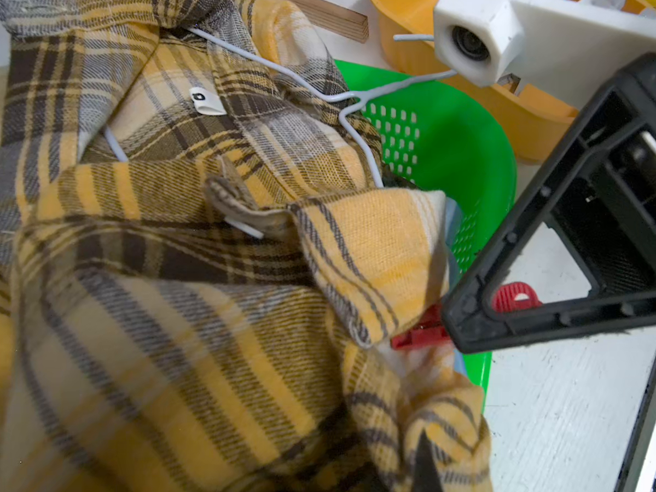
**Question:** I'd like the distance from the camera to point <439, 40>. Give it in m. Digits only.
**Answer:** 0.148

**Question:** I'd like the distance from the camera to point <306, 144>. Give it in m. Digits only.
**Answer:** 0.185

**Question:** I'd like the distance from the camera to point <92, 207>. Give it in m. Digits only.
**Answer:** 0.143

